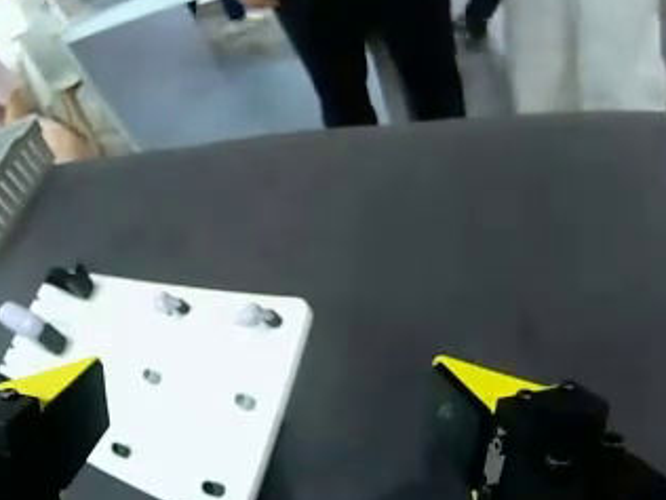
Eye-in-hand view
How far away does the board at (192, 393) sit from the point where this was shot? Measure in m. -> 0.285 m
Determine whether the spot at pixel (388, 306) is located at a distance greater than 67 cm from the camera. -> No
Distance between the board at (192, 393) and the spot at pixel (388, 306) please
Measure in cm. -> 14.5 cm
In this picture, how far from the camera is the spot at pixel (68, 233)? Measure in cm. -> 45.4 cm
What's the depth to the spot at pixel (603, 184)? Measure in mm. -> 287 mm
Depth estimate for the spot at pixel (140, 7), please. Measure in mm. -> 1089 mm
